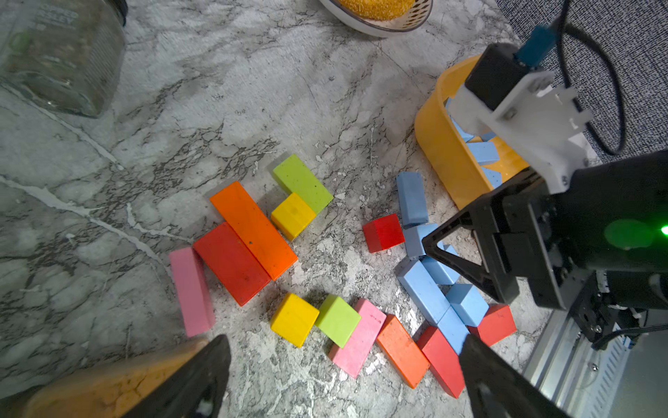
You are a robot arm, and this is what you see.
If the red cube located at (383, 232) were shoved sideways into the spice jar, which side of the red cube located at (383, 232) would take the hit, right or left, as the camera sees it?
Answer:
Left
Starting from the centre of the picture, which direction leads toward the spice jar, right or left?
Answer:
Left
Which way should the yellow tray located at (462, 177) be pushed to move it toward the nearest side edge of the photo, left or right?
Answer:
Right
